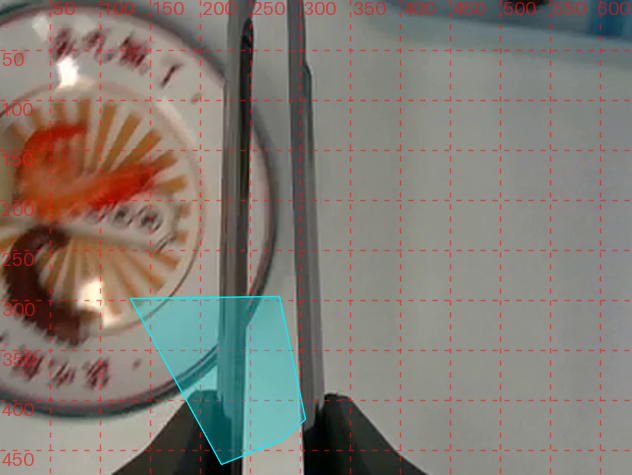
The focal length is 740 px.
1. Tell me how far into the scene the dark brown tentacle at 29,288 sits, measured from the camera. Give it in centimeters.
Estimated at 36.1 cm.
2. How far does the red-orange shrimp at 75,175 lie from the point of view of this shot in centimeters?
Its depth is about 35.9 cm.
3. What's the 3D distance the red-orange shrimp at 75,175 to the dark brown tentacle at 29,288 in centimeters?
About 6.1 cm.
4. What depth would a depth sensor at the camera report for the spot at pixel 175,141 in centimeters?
About 35.9 cm.
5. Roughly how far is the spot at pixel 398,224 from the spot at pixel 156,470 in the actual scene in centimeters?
Close to 27.2 cm.
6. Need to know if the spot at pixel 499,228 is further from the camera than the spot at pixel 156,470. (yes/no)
yes
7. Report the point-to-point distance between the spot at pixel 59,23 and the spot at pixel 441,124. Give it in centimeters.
About 18.7 cm apart.
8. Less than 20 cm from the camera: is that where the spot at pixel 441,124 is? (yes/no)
no
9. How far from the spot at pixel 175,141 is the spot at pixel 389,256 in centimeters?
Roughly 11.7 cm.
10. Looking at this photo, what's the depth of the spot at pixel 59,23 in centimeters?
Depth: 35.1 cm.
